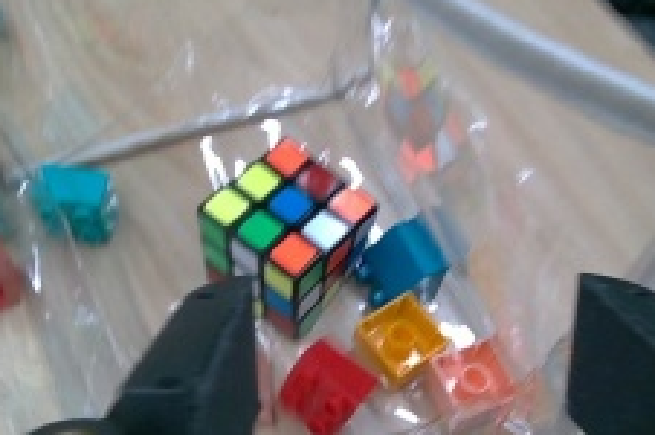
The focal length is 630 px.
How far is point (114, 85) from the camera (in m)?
0.368
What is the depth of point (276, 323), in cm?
29.7
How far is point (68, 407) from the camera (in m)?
0.271
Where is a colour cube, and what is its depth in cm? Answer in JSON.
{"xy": [288, 221], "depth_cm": 26.6}
